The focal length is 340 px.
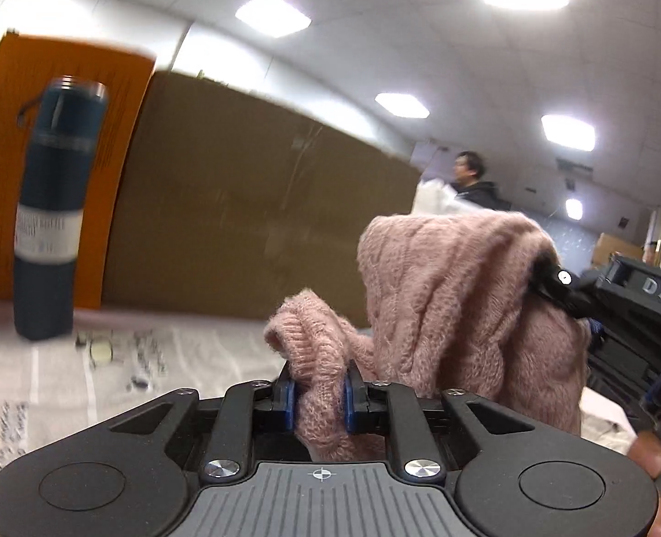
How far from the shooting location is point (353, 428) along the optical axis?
0.095 meters

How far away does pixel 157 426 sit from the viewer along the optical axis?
3.01 inches

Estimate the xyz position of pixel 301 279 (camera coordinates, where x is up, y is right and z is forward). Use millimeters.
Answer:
(-15, -39, 456)

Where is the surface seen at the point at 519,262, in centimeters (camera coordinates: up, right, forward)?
(0.3, 8.4, 13.6)

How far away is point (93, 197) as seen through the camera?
274mm

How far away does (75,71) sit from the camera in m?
0.218

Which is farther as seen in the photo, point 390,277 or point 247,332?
point 247,332

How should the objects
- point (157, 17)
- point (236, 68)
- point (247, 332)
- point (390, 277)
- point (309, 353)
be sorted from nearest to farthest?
point (309, 353) → point (390, 277) → point (247, 332) → point (157, 17) → point (236, 68)

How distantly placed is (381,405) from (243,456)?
0.159 ft

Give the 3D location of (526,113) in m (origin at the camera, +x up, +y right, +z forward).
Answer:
(1.701, 2.122, 3.002)

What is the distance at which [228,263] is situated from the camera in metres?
0.397

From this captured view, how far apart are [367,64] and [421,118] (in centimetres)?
146.1

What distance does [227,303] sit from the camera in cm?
41.1

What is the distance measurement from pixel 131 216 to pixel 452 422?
1.162 ft

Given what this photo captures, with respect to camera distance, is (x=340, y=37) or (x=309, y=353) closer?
(x=309, y=353)

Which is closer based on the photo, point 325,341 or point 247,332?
point 325,341

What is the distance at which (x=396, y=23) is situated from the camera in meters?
2.347

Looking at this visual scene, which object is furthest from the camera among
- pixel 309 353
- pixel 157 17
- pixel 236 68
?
pixel 236 68

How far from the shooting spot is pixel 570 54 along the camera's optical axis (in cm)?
169.2

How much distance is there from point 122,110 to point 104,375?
0.247 metres

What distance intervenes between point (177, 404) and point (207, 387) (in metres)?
0.188

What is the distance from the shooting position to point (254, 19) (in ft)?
9.223

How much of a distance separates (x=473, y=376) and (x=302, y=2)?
3.291m
